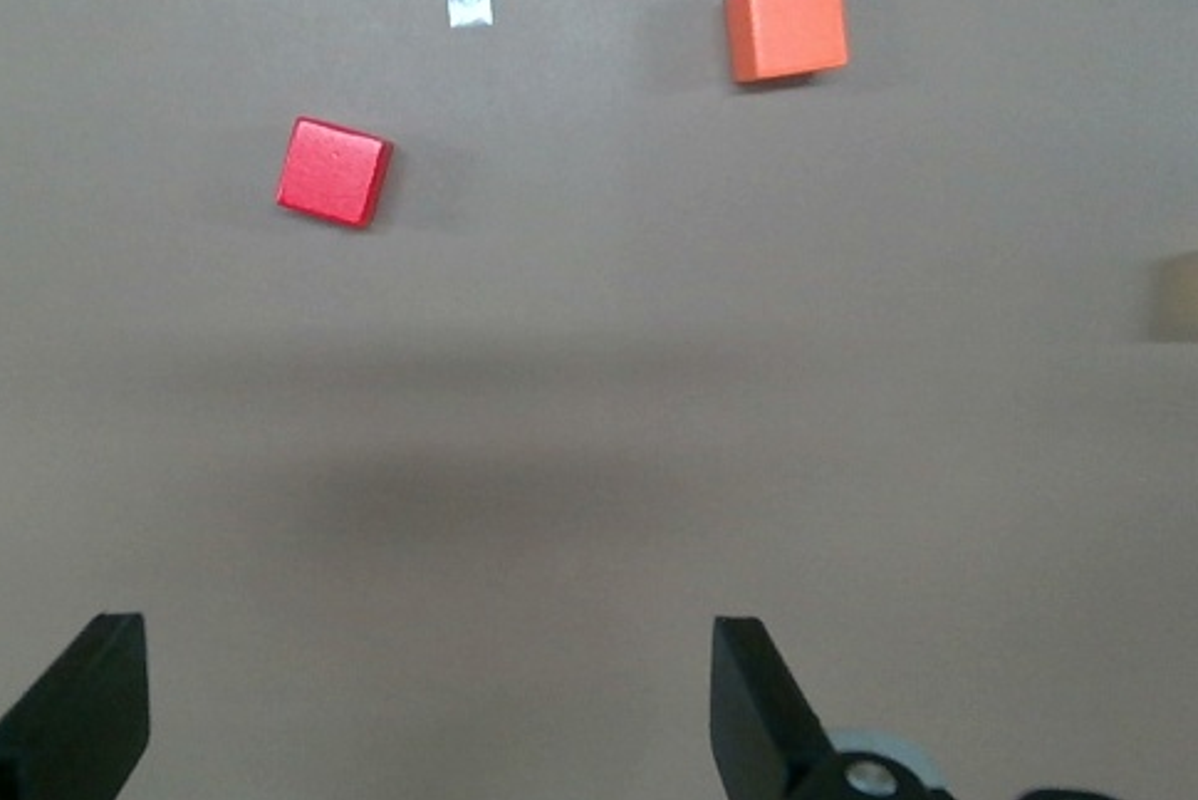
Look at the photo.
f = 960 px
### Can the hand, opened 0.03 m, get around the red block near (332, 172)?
no

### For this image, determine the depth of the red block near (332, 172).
51.6 cm

